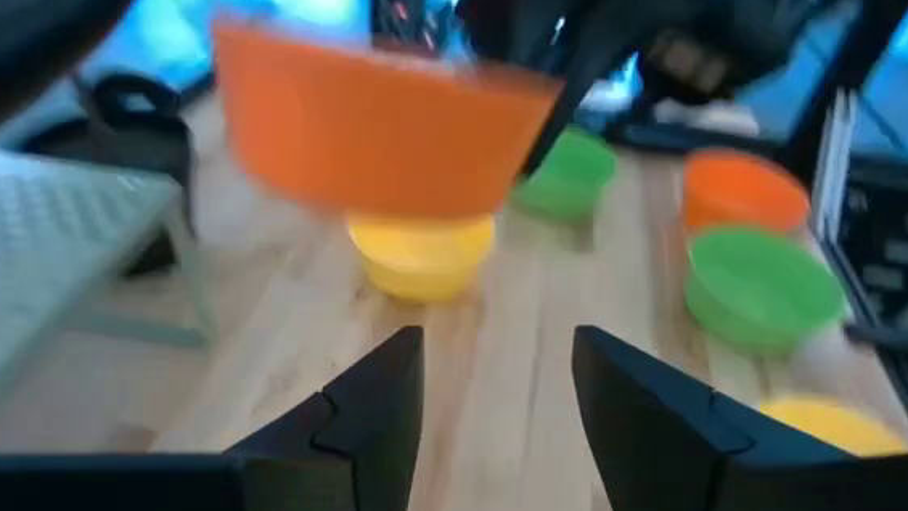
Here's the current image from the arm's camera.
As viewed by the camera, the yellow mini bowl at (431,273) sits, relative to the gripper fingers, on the left.
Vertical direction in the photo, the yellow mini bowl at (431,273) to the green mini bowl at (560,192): up.
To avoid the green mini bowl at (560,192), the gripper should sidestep left.
